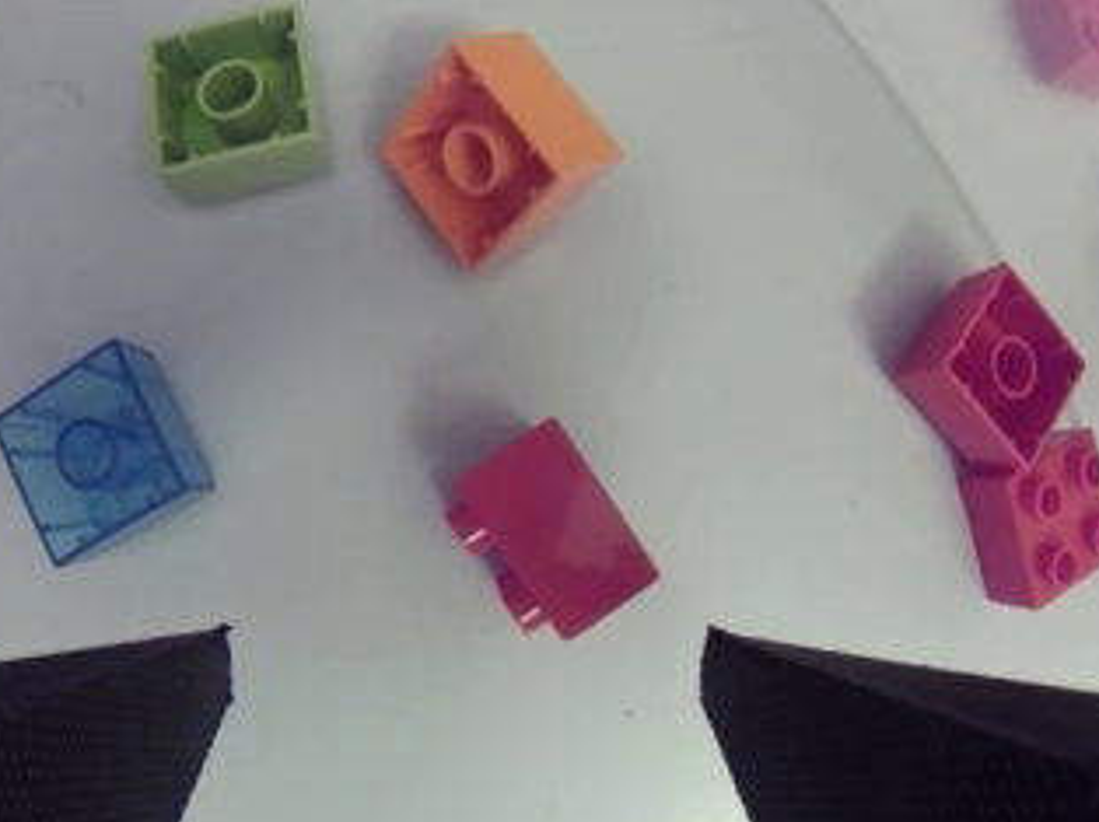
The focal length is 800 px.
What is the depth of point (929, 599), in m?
0.158
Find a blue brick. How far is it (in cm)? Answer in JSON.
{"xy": [103, 449], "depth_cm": 13.4}
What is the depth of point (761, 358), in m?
0.159
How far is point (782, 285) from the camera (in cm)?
15.9
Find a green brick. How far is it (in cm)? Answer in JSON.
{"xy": [239, 99], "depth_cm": 14.5}
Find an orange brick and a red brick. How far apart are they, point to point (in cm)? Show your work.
Orange brick: pixel (498, 152), depth ≈ 13.1 cm
Red brick: pixel (554, 522), depth ≈ 12.5 cm
Difference in the image plane ≈ 6.4 cm
Depth difference = 13.1 - 12.5 = 0.6 cm
Total distance = √(difference in the image plane² + depth difference²) = √(6.4² + 0.6²) = 6.4 cm
